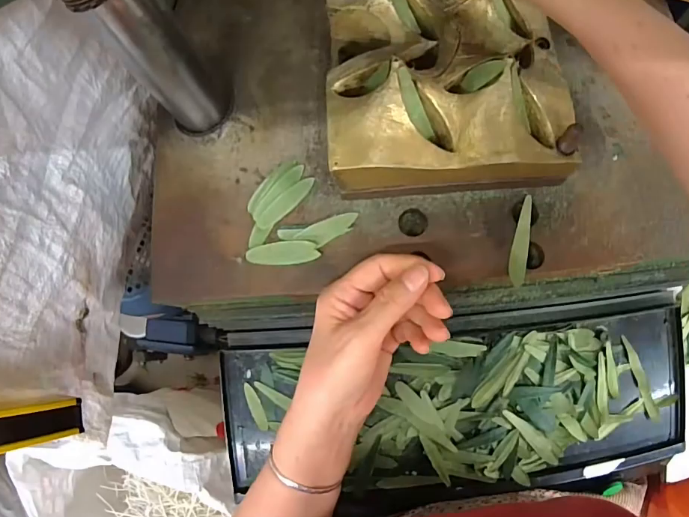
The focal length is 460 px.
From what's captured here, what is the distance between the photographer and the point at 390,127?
276mm

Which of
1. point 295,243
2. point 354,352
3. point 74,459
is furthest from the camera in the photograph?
point 74,459

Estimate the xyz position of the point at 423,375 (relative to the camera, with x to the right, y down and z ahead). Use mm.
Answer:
(77, 115, 441)

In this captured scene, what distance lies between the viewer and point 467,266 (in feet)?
1.046

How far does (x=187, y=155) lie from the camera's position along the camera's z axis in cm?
36.6

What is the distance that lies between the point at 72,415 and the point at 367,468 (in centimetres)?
27.7

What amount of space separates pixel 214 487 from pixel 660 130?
0.537 metres

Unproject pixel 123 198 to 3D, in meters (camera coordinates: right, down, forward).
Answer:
(-0.226, -0.060, 0.431)

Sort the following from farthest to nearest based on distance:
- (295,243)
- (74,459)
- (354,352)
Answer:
(74,459) → (295,243) → (354,352)

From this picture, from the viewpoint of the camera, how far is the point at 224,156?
1.182 ft

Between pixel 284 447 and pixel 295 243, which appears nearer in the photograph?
pixel 284 447

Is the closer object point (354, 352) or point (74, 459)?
point (354, 352)

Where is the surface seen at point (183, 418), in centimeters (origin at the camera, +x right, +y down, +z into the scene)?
(-23.2, 22.8, 60.5)

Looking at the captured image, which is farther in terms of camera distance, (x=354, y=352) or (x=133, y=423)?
(x=133, y=423)

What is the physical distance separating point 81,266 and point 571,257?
398 millimetres

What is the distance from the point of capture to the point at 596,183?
1.047ft

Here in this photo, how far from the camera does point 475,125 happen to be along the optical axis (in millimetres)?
273

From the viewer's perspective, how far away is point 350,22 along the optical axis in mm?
299

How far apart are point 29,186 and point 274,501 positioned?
0.951 feet

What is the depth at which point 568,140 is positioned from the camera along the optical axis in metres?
0.258

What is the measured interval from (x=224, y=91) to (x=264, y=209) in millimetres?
119

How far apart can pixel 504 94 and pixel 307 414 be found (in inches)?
9.28

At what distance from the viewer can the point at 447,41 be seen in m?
0.284
